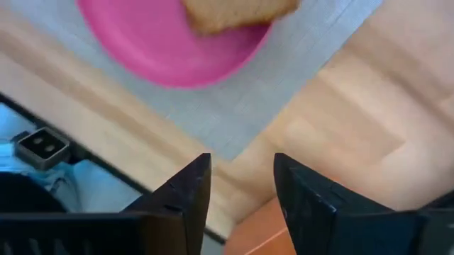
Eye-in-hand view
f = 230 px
> Which way to the placemat near (223, 113) from the tool tip, left or right?
Left
> I want to know how far the placemat near (223, 113) is from the camera. (Unit: mm) No need to be exact.
About 271 mm
